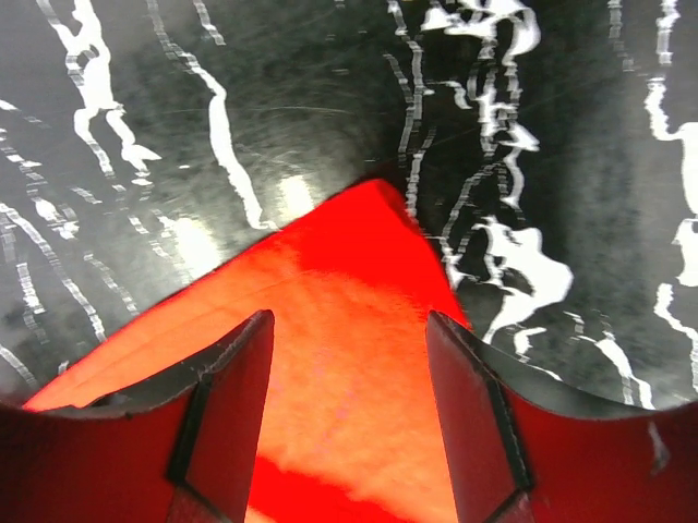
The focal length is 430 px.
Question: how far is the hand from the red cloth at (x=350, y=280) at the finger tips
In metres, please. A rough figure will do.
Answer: Measured from the fingertips, the red cloth is 0.02 m away.

